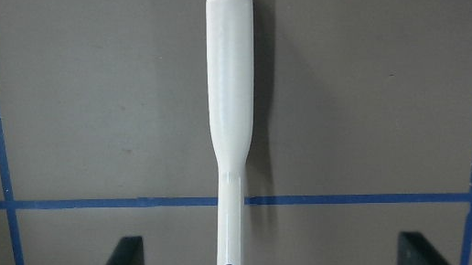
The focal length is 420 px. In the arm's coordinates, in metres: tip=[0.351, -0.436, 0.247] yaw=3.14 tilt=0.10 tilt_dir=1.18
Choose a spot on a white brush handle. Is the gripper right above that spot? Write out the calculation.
White brush handle: at (230, 8)
Spot straight below the gripper: (259, 103)
Error right in the image ≈ -0.024 m
Error up in the image ≈ 0.091 m
Image right, in the arm's axes = (cos(yaw), sin(yaw)) = (cos(3.14), sin(3.14)) = (-1.000, 0.002)
Image up, in the arm's axes = (-sin(yaw), cos(yaw)) = (-0.002, -1.000)
Move = error right · image right + error up · image up = -0.024 · (-1.000, 0.002) + 0.091 · (-0.002, -1.000) = (0.024, -0.091) m
Target = tip + move = (0.351, -0.436) + (0.024, -0.091) = (0.375, -0.527) m
Length of the move = √(0.024² + (-0.091)²) = 0.094 m
Lined up (within 0.02 m)? 0.094 ≥ 0.02, so no
